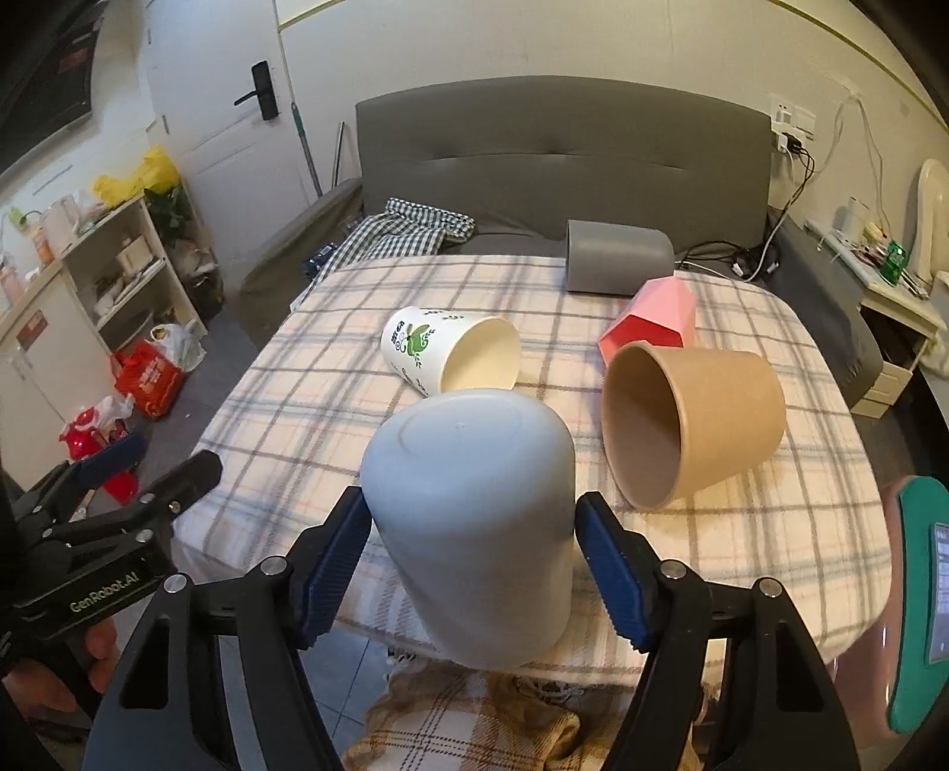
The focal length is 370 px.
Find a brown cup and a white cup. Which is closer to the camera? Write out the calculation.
Brown cup: at (687, 419), depth ≈ 13.5 cm
White cup: at (443, 351), depth ≈ 20.3 cm
Depths: 13.5 < 20.3
Answer: brown cup
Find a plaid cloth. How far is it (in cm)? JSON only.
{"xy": [288, 426], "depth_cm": 25.9}
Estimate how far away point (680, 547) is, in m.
0.168
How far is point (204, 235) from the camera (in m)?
1.367
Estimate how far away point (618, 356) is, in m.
0.188
